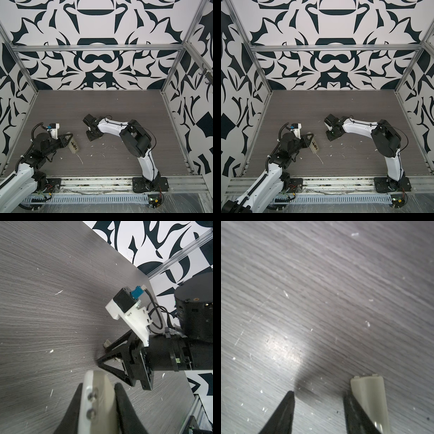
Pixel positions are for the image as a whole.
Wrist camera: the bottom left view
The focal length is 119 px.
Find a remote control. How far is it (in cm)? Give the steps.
Location: (97, 398)
Opposite edges: (80, 402), (116, 402)
Apparent size = 116 - 80 = 36 px
True size: about 2.1 cm
Distance from the camera = focal length * true size / apparent size = 119 * 2.1 / 36 = 6.9 cm
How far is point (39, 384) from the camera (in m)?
0.17
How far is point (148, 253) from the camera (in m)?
0.70
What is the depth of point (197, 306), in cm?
12.0
